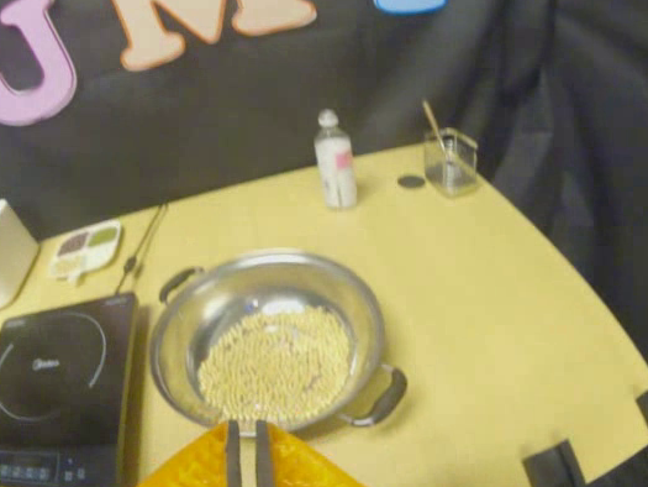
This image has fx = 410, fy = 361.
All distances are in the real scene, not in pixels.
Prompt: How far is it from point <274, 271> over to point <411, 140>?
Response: About 20.9 inches.

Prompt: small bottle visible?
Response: Yes.

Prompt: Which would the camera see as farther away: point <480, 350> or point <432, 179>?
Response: Point <432, 179>.

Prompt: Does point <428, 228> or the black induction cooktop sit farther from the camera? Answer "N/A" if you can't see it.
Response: Point <428, 228>.

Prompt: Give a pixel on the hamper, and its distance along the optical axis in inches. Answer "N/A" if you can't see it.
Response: N/A

